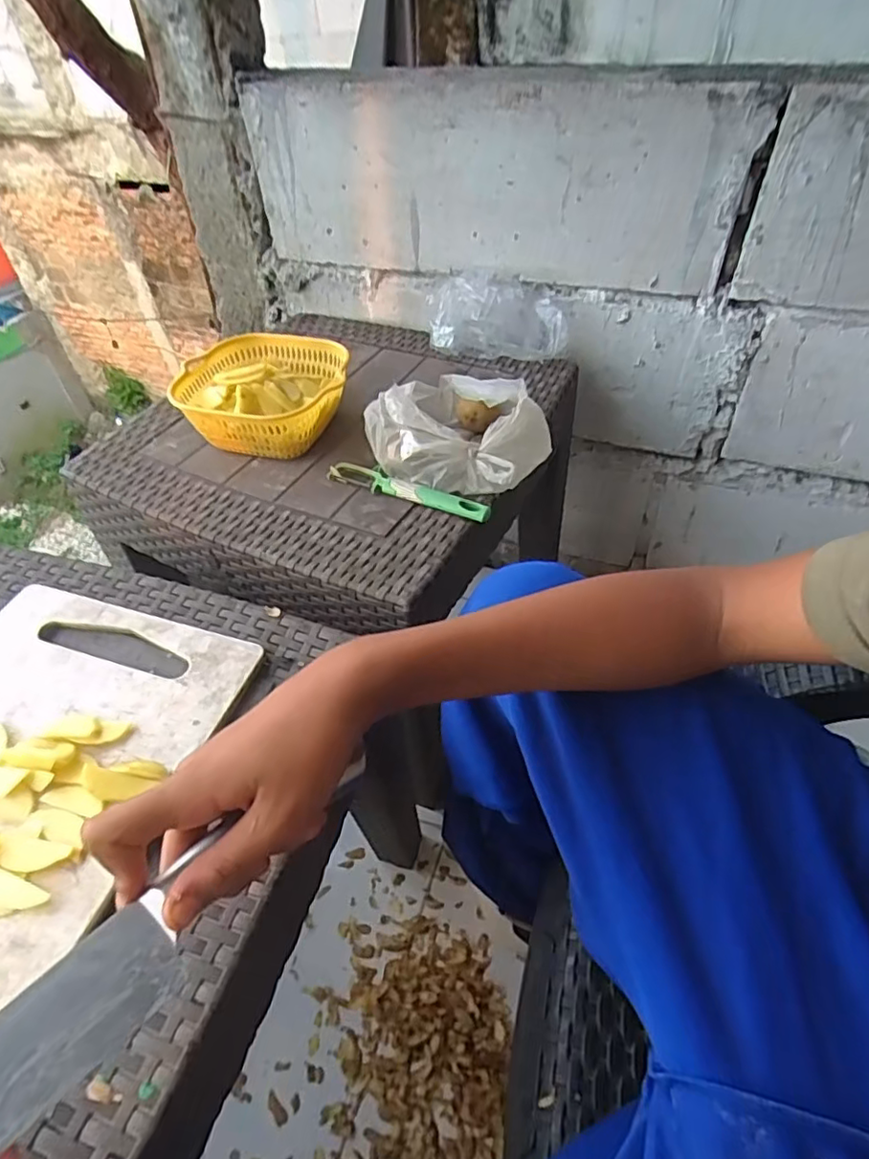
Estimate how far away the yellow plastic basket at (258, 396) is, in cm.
67.4
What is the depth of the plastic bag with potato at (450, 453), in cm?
61.3
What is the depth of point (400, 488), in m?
0.595
